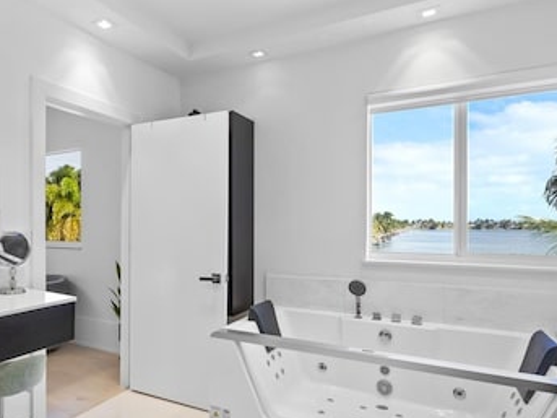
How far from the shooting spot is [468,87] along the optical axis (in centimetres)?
313

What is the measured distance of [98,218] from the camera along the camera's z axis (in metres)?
4.27

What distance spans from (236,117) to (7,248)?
1848 millimetres

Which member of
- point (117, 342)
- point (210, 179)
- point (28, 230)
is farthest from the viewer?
point (117, 342)

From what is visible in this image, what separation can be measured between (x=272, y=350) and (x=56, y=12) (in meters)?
2.65

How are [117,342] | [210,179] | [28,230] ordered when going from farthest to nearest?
[117,342] → [210,179] → [28,230]

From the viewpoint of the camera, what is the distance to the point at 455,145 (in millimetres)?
3238

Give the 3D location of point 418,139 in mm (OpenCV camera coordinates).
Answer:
(982, -506, 3348)

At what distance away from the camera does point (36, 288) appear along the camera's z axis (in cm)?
237

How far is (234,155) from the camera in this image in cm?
319

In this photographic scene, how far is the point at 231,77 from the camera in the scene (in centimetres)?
373

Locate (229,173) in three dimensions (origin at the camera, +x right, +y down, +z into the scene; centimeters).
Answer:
(-38, -26, 311)

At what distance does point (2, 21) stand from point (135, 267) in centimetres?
192

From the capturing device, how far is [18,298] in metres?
2.04

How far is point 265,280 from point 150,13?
2.23 metres

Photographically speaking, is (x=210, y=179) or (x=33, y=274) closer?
(x=33, y=274)

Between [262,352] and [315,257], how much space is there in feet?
3.02

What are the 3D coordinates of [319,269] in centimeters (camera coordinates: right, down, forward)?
(29, 48, 339)

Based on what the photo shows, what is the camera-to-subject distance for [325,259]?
133 inches

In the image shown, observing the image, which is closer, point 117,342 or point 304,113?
point 304,113

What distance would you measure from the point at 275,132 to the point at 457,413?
2.32m

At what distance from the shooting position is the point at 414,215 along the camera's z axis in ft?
10.8
